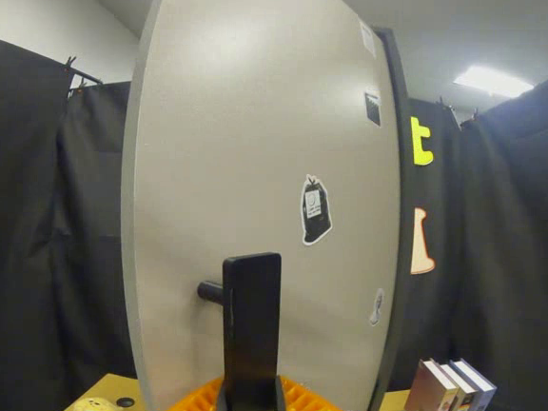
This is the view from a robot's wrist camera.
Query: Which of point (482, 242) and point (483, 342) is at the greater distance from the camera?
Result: point (482, 242)
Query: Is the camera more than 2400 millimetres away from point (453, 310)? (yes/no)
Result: no
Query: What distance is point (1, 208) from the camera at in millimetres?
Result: 695 millimetres
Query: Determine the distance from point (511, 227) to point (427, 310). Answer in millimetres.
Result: 521 millimetres
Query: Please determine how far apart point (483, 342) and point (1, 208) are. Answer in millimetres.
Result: 1736 millimetres
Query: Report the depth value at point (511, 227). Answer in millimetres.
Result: 902 millimetres
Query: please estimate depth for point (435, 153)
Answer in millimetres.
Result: 1287 millimetres
